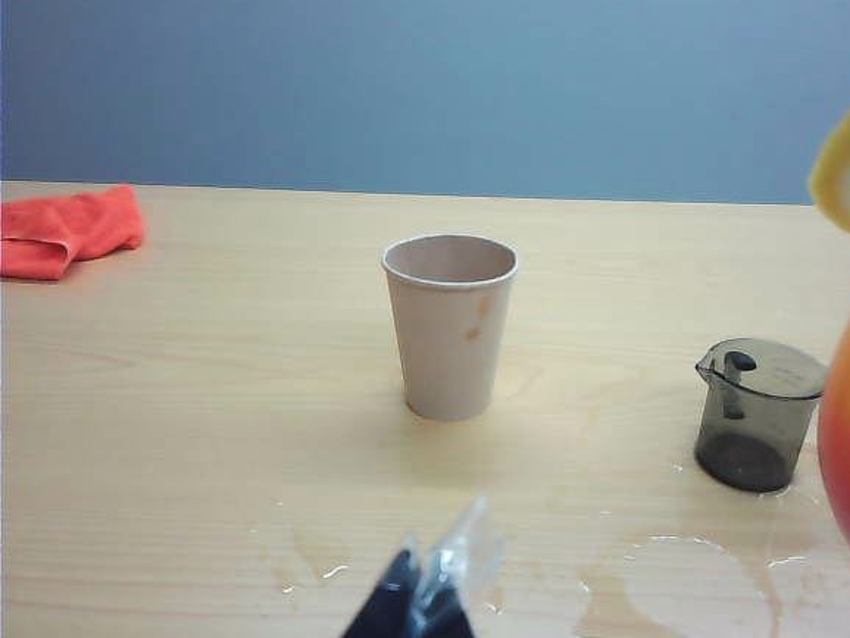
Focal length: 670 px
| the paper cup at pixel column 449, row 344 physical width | 0.059 m |
